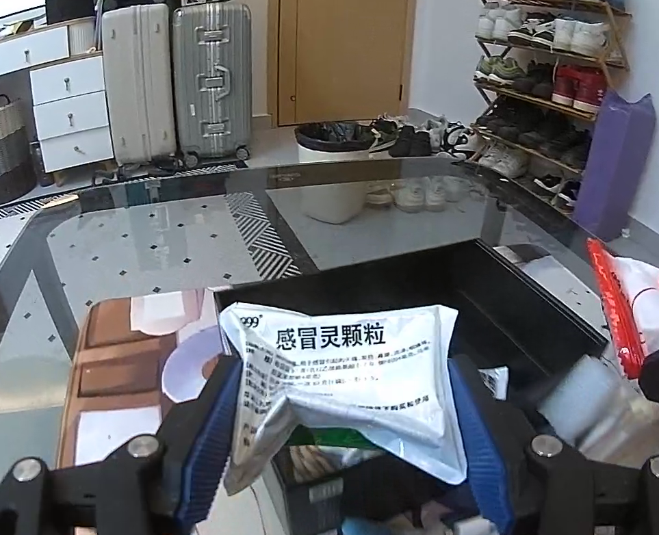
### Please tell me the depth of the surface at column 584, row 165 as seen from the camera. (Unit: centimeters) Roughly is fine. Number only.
131

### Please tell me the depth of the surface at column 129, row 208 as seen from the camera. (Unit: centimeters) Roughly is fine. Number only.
47

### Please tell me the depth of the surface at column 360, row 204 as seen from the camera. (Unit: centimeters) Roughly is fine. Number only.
50

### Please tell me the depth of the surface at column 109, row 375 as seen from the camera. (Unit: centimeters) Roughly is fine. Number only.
25

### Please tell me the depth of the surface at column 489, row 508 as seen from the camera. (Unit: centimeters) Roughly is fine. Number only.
7

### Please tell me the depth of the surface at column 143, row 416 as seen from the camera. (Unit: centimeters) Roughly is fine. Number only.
22

